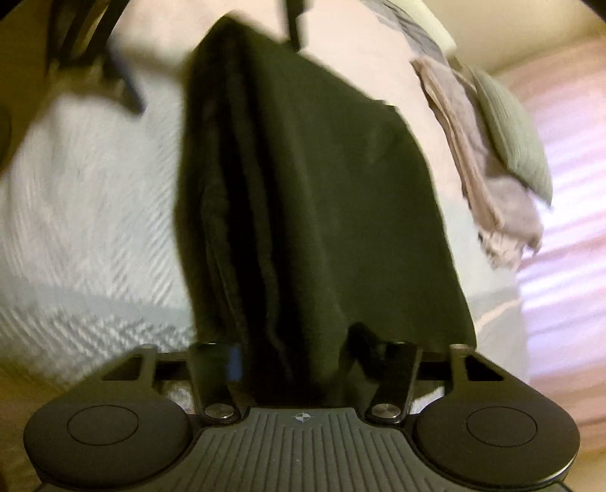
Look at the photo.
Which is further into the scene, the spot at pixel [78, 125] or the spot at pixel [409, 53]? spot at pixel [409, 53]
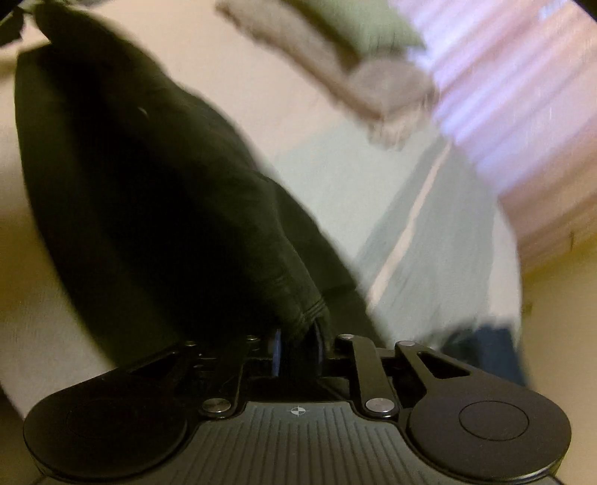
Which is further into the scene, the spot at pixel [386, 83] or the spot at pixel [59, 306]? spot at pixel [386, 83]
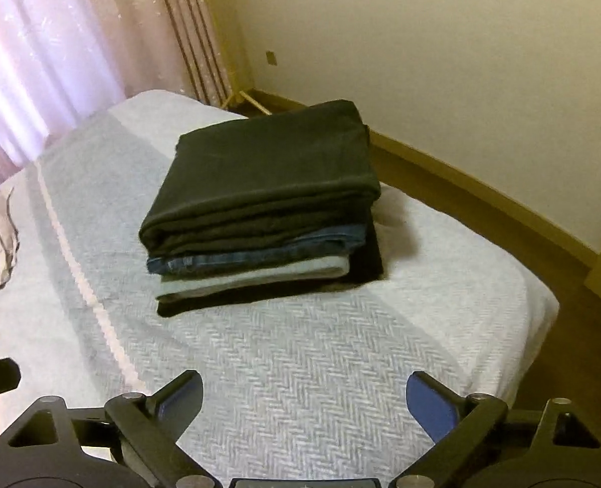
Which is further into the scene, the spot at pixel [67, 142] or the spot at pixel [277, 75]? spot at pixel [277, 75]
